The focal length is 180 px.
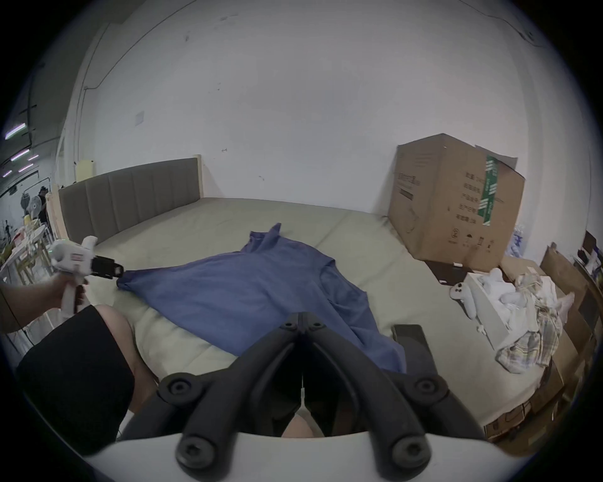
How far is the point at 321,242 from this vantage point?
0.69 m

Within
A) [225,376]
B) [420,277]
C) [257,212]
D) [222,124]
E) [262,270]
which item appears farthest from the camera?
[222,124]

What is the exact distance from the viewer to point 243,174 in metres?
1.25

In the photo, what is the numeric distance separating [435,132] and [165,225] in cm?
173.9

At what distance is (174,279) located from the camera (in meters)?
0.39

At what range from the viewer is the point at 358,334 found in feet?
0.94

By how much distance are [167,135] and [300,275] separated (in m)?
1.86

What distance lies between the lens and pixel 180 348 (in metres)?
0.25

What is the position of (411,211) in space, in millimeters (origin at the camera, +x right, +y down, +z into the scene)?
(510, -138, 719)

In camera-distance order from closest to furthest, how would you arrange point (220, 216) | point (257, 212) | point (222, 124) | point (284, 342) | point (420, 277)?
point (284, 342)
point (420, 277)
point (220, 216)
point (257, 212)
point (222, 124)

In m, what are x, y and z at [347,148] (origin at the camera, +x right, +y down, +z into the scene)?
(0.298, -0.602, 1.033)

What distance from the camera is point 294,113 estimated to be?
99.9 cm

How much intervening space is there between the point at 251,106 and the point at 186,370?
1.46 m

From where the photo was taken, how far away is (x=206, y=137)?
1173 mm

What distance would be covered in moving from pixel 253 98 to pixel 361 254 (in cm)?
127.7

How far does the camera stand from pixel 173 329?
0.914 feet

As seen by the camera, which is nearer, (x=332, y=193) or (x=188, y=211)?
(x=188, y=211)

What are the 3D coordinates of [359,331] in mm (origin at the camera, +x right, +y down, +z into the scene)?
(106, 166, 290)

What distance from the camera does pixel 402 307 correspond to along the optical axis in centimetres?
38.5

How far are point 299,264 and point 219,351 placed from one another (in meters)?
0.31

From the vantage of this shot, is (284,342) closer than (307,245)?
Yes

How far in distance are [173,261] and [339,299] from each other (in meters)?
0.53

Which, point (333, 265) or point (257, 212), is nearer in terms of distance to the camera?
point (333, 265)
